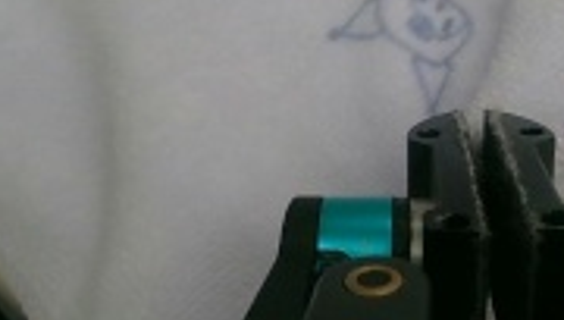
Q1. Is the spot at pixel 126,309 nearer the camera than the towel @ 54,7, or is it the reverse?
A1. the spot at pixel 126,309

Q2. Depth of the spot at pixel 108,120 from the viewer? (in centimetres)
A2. approx. 11.8 cm

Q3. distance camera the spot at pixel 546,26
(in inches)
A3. approx. 4.2 in

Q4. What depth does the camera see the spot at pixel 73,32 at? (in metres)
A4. approx. 0.133 m

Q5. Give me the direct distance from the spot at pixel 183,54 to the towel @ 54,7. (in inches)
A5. approx. 1.3 in

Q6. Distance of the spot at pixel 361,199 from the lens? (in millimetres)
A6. approx. 83 mm

